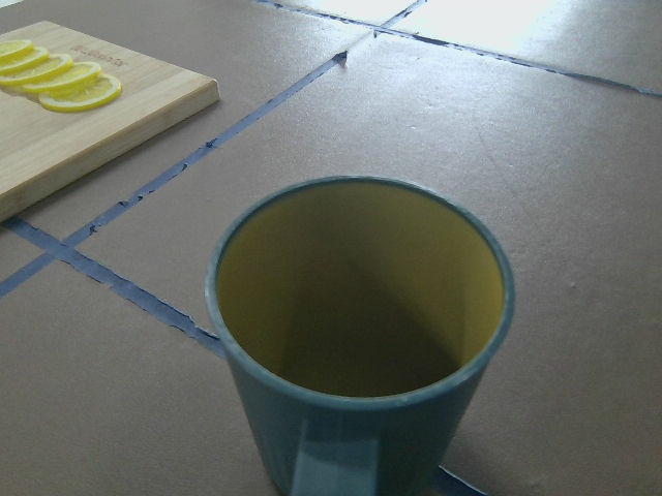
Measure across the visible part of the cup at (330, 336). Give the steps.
Real size ≈ 6.6 cm
Edges: (219, 336), (504, 336)
Size in the image = 504 - 219 = 285 px
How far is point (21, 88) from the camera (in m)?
0.370
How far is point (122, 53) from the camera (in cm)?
42.5
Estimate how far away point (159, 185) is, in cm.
31.0
